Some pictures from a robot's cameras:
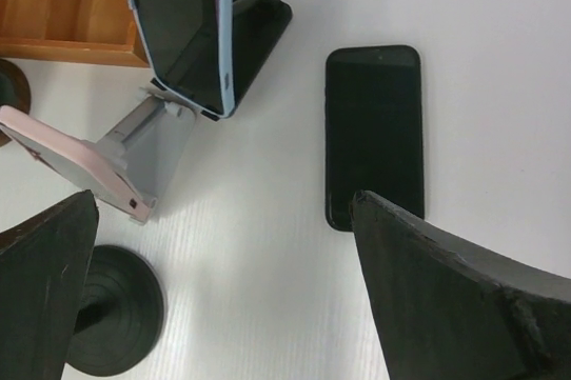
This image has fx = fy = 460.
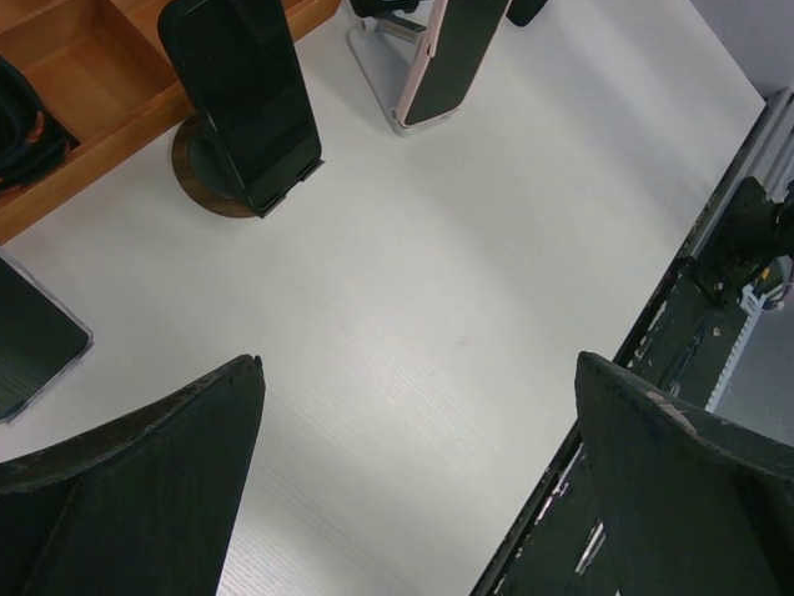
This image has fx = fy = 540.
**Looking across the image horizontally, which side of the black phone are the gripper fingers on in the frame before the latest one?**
Left.

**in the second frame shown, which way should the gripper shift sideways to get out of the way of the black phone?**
Right.

